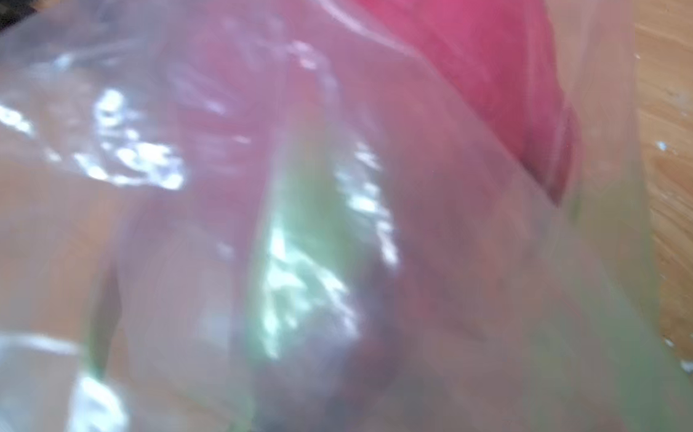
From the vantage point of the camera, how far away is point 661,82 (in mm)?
228

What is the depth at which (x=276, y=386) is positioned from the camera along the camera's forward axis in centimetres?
13.7

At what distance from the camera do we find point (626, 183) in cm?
20.1

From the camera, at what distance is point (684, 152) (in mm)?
210

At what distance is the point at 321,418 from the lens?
133mm

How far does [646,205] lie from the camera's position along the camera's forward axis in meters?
0.20

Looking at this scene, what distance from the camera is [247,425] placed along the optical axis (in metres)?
0.14

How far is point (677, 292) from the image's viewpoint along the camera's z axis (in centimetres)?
18.4

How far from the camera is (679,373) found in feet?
0.56
